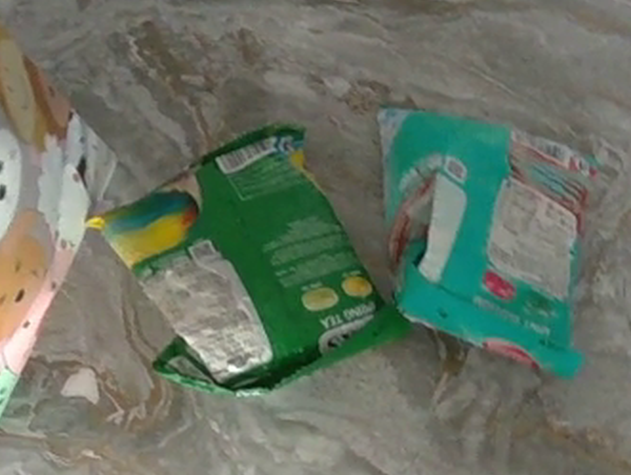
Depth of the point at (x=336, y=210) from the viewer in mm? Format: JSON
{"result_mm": 436}
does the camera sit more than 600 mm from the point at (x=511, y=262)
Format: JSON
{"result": false}
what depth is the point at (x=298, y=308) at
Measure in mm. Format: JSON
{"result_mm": 368}
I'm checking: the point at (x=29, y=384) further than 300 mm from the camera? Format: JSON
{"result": true}
